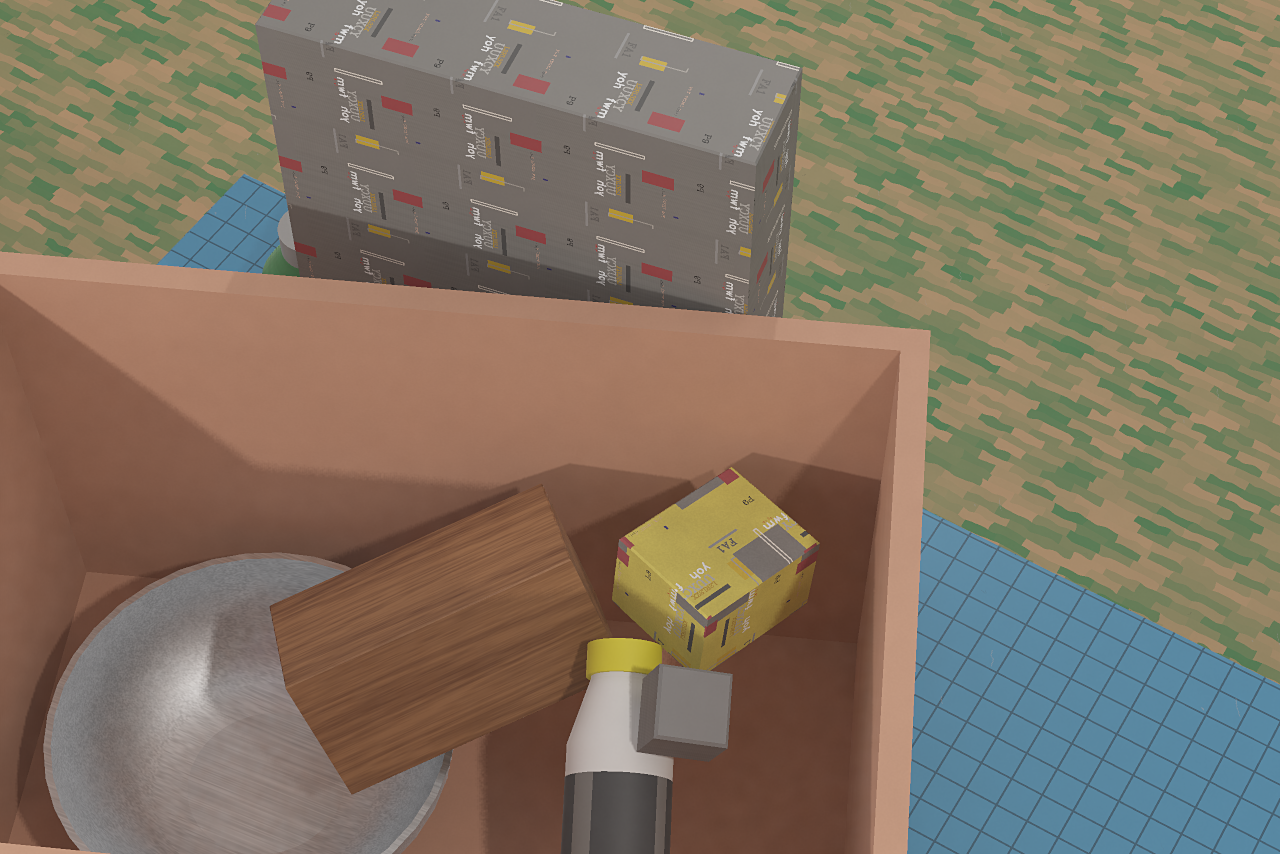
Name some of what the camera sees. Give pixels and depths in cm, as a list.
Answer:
- box [714, 571]: 91.9 cm
- block [440, 639]: 93.5 cm

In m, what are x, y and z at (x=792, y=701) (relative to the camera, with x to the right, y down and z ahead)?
(0.068, 0.123, 1.061)

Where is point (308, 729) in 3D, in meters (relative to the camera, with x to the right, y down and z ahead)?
(-0.147, 0.134, 1.048)

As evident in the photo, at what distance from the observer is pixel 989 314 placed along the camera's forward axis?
1978mm

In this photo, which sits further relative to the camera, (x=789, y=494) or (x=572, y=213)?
(x=789, y=494)

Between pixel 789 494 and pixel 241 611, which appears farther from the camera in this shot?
pixel 241 611

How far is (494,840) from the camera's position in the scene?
1.020m

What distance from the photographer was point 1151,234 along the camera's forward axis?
2.030m

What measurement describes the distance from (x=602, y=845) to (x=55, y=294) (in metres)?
0.303

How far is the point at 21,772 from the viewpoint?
1.029 meters

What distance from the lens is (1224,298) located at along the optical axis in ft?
6.525

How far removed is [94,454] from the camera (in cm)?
102.0

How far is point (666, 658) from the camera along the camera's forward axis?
1.074m

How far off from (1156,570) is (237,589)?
971mm

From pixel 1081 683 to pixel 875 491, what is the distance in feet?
0.533

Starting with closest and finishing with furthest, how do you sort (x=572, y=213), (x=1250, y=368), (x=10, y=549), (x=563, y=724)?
(x=572, y=213)
(x=10, y=549)
(x=563, y=724)
(x=1250, y=368)

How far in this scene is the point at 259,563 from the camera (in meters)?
1.041

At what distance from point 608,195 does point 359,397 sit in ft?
0.486
